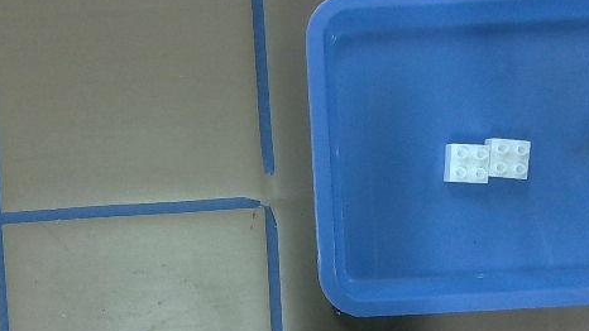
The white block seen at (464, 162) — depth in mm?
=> 492
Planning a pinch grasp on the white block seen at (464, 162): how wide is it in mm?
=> 36
